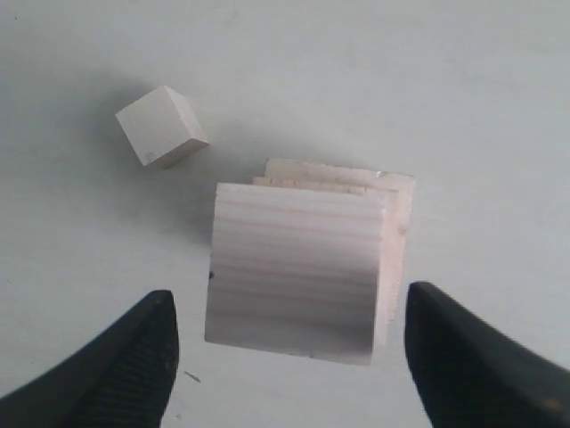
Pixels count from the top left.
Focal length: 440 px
Query: In which direction and by how much should the end effector translate sideways to align with the smallest cube near <161, 127> (inches)? Format: JSON Use signs: + is right.
Result: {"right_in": -3.2}
Query: How much more must the gripper move forward for its fingers to be level with the smallest cube near <161, 127> (inches)? Format: JSON
Result: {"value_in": 7.5}
